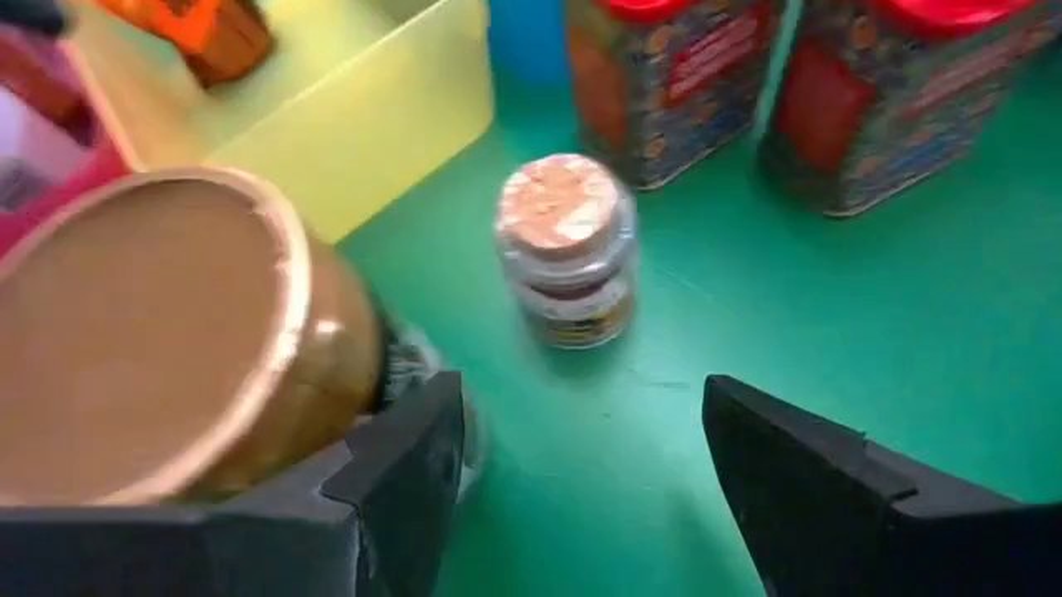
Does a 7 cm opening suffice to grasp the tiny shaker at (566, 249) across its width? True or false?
true
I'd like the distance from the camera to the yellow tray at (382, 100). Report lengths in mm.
175 mm
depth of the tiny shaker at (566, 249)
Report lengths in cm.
13.1 cm
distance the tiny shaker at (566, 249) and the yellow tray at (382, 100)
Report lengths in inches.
3.5 in
